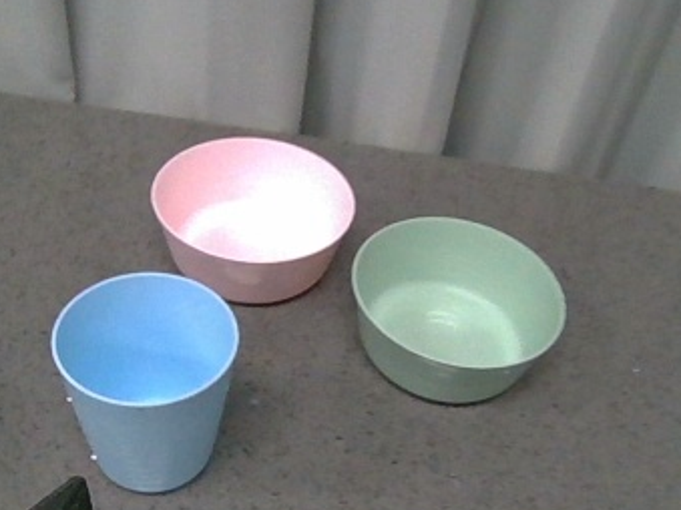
Going straight from the surface at 217,117 to the surface at 244,209 covers 5in.
From where the picture was taken, the surface at 187,506 is about 14in away.
Of the surface at 193,169 and the surface at 217,117, the one with the larger depth is the surface at 217,117.
As far as I can tell, the surface at 31,193 is 21in from the camera.
The estimated depth of the surface at 244,209 from the camera is 21in.
Measured from the camera, the surface at 637,332 is 20in away.
